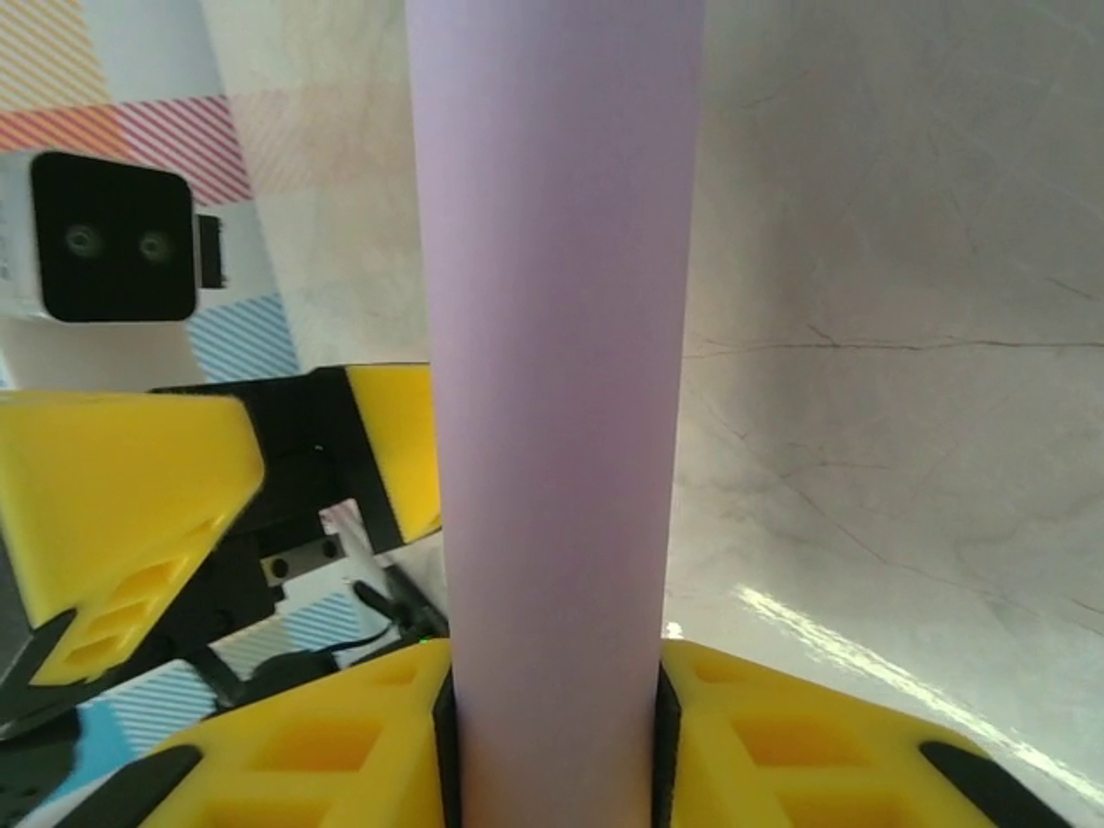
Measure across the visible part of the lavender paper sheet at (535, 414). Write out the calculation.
True span ≈ 2.4 cm
Opposite edges: (437, 414), (675, 414)
Apparent span = 675 - 437 = 238 px
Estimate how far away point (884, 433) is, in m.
0.143
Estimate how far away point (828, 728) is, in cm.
6.8
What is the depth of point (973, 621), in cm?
13.9
